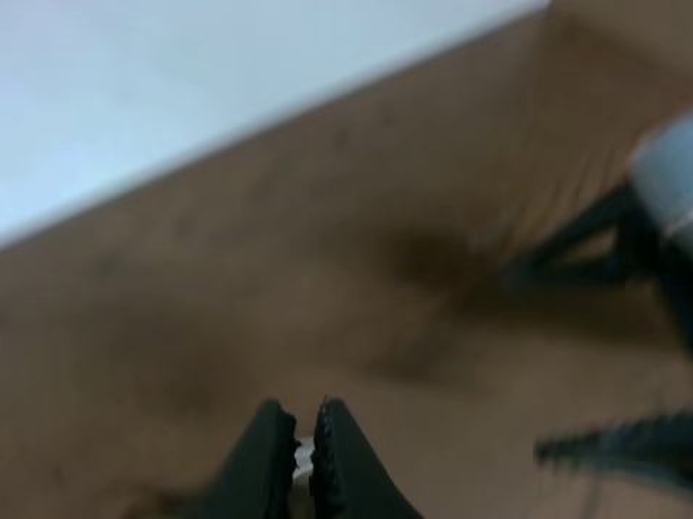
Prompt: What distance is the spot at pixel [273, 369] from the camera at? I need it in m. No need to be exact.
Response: ~0.42 m.

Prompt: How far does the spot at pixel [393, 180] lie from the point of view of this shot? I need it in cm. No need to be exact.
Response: ~57 cm.

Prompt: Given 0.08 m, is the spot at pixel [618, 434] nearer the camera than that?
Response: No.

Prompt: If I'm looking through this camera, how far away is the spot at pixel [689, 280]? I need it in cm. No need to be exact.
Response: ~23 cm.

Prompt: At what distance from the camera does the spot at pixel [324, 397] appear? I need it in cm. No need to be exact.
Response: ~41 cm.

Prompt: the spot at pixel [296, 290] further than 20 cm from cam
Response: Yes.

